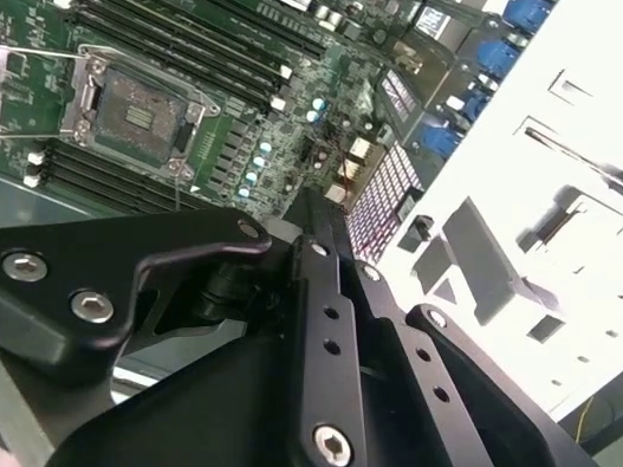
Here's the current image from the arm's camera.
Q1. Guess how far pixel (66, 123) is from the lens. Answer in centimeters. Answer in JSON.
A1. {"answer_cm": 32.7}

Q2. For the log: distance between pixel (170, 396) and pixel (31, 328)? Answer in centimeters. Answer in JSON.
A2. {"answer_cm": 2.2}

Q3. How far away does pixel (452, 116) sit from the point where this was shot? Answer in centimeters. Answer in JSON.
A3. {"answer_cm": 22.4}

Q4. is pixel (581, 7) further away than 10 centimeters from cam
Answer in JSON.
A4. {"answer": true}

